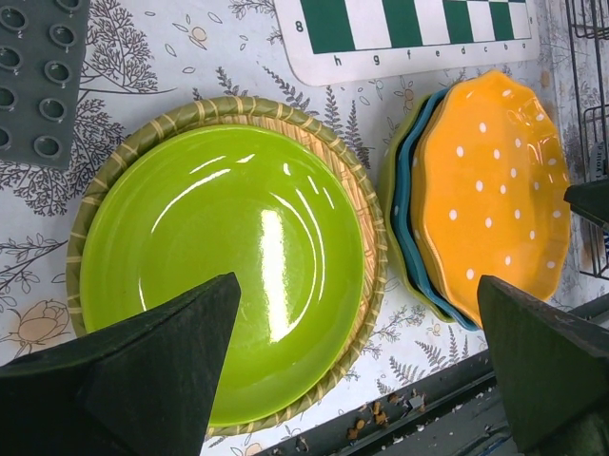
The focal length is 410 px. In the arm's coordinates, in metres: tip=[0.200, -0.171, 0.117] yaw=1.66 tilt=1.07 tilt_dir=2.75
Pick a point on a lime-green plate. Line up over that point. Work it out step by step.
Lime-green plate: at (229, 203)
Spot straight below the gripper: (245, 268)
Error right in the image ≈ -0.011 m
Error up in the image ≈ 0.034 m
Image right, in the arm's axes = (cos(yaw), sin(yaw)) = (cos(1.66), sin(1.66)) = (-0.089, 0.996)
Image up, in the arm's axes = (-sin(yaw), cos(yaw)) = (-0.996, -0.089)
Move = error right × image right + error up × image up = -0.011 × (-0.089, 0.996) + 0.034 × (-0.996, -0.089) = (-0.033, -0.014) m
Target = tip + move = (0.200, -0.171) + (-0.033, -0.014) = (0.167, -0.185) m
Distance to move = √((-0.033)² + (-0.014)²) = 0.036 m
Lined up before the move (within 0.02 m)? 0.036 ≥ 0.02, so no
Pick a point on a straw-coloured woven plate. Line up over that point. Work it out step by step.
Straw-coloured woven plate: at (268, 114)
Spot straight below the gripper: (245, 268)
Error right in the image ≈ 0.007 m
Error up in the image ≈ 0.083 m
Image right, in the arm's axes = (cos(yaw), sin(yaw)) = (cos(1.66), sin(1.66)) = (-0.089, 0.996)
Image up, in the arm's axes = (-sin(yaw), cos(yaw)) = (-0.996, -0.089)
Move = error right × image right + error up × image up = 0.007 × (-0.089, 0.996) + 0.083 × (-0.996, -0.089) = (-0.083, 0.000) m
Target = tip + move = (0.200, -0.171) + (-0.083, 0.000) = (0.117, -0.171) m
Distance to move = √((-0.083)² + 0.000²) = 0.083 m
Lined up before the move (within 0.02 m)? 0.083 ≥ 0.02, so no
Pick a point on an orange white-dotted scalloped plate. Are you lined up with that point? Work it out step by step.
Orange white-dotted scalloped plate: at (489, 213)
Spot straight below the gripper: (245, 268)
Error right in the image ≈ 0.184 m
Error up in the image ≈ 0.037 m
Image right, in the arm's axes = (cos(yaw), sin(yaw)) = (cos(1.66), sin(1.66)) = (-0.089, 0.996)
Image up, in the arm's axes = (-sin(yaw), cos(yaw)) = (-0.996, -0.089)
Move = error right × image right + error up × image up = 0.184 × (-0.089, 0.996) + 0.037 × (-0.996, -0.089) = (-0.053, 0.180) m
Target = tip + move = (0.200, -0.171) + (-0.053, 0.180) = (0.147, 0.009) m
Distance to move = √((-0.053)² + 0.180²) = 0.188 m
Lined up (within 0.02 m)? 0.188 ≥ 0.02, so no
